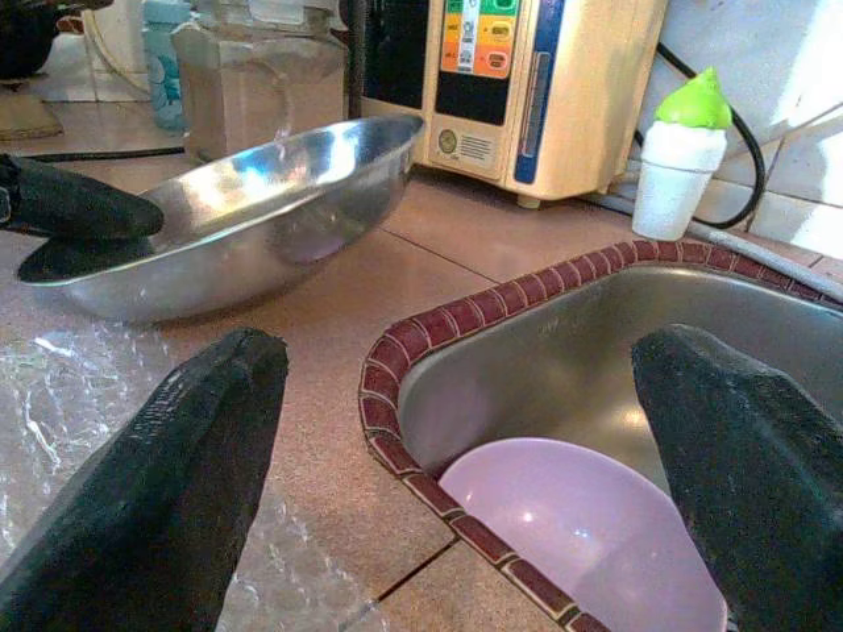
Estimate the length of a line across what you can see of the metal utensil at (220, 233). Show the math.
Physical span ≈ 14.2 cm
Opposite edges: (50, 290), (408, 171)
Span in pixels = √((408 − 50)² + (290 − 171)²) = 377 px
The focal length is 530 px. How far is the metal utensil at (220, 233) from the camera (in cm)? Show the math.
Depth = focal length × physical span ÷ span in pixels = 530 × 14.2 ÷ 377 = 20.0 cm
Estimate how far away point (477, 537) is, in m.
0.144
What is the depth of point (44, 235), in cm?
23.6
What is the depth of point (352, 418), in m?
0.182
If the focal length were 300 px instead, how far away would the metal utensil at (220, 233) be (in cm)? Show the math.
Depth = focal length × physical span ÷ span in pixels = 300 × 14.2 ÷ 377 = 11.3 cm
